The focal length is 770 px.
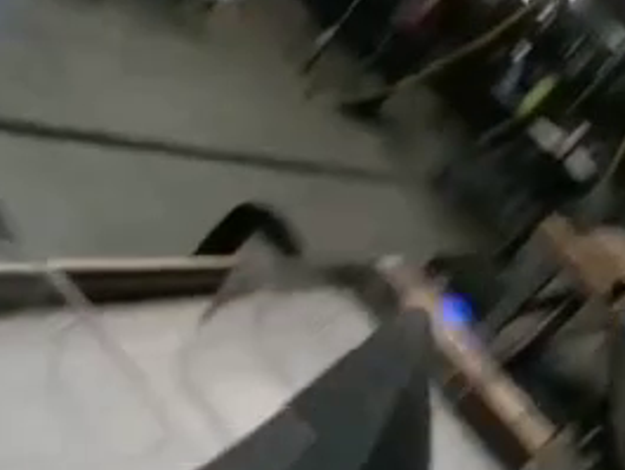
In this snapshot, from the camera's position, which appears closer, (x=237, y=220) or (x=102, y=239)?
(x=237, y=220)

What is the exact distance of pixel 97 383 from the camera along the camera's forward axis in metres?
0.531

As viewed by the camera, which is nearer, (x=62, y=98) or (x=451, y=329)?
(x=451, y=329)

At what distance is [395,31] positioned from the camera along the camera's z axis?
16.102 ft

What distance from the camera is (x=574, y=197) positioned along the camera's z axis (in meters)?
4.572

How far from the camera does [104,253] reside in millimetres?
2285

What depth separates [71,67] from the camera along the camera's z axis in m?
3.091

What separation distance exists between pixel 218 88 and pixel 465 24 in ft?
5.521

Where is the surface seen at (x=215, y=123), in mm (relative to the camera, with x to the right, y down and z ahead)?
(-419, -502, 3568)

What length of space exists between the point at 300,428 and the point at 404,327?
30mm

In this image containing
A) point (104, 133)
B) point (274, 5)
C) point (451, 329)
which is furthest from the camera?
point (274, 5)

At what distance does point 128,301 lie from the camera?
616 millimetres

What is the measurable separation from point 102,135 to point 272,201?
30.25 inches

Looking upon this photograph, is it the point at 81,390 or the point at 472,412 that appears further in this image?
the point at 472,412

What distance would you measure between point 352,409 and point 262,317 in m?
0.649

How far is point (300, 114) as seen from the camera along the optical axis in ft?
14.723

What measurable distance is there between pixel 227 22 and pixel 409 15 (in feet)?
3.776

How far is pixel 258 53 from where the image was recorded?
4896mm

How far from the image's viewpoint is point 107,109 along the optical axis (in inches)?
117.70

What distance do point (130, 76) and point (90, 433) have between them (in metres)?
3.025

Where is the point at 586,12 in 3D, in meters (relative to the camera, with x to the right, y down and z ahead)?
(1.641, -1.339, 4.367)

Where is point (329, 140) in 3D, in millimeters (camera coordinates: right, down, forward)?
(109, -547, 4472)

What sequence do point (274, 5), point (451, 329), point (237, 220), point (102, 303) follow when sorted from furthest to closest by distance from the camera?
point (274, 5) > point (451, 329) > point (237, 220) > point (102, 303)
